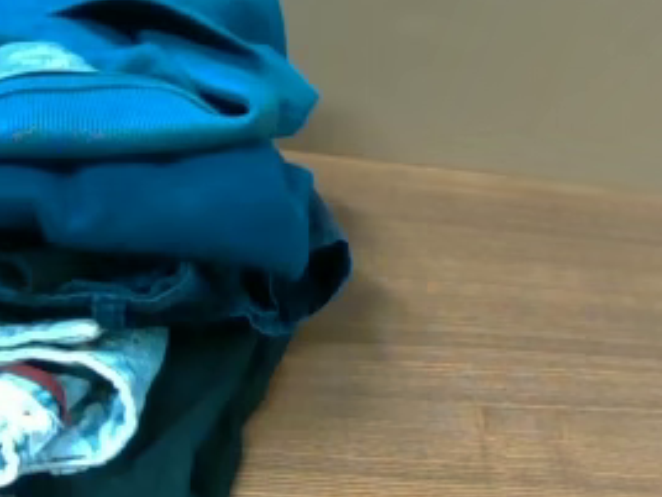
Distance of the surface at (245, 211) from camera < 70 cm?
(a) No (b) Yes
b
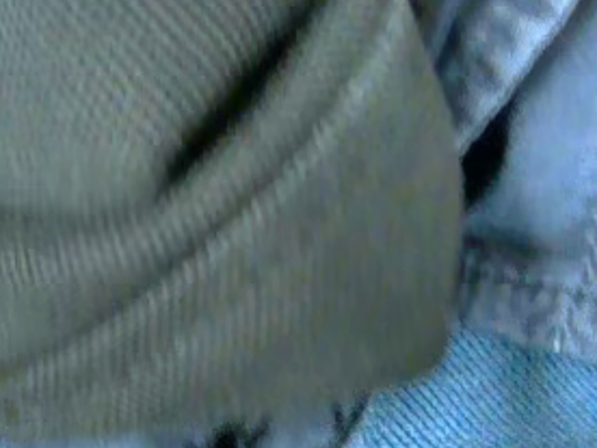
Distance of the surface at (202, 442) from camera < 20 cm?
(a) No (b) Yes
b
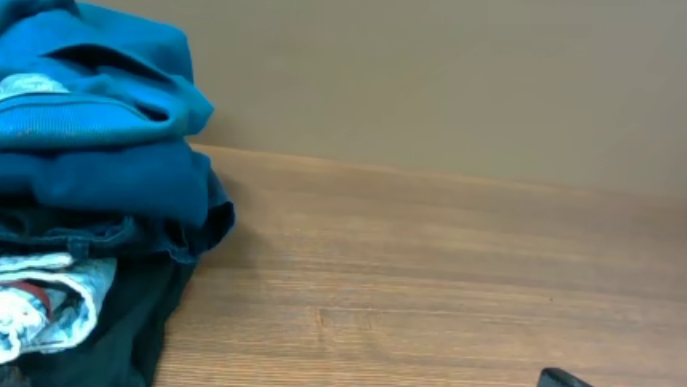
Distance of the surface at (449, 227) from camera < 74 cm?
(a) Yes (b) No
a
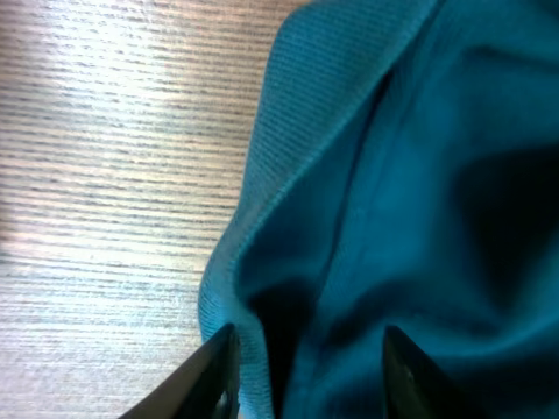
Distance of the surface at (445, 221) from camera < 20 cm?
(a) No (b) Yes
b
